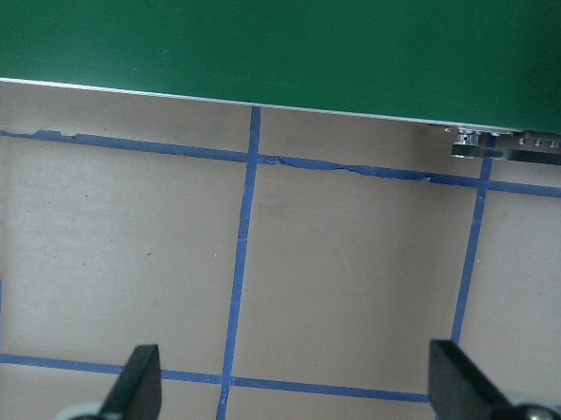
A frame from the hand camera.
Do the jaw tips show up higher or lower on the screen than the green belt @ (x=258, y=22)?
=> lower
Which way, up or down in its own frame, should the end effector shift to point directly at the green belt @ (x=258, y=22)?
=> up
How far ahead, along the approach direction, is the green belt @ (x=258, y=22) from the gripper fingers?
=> 210 mm
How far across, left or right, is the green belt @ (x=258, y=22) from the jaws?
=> 13 mm to the left
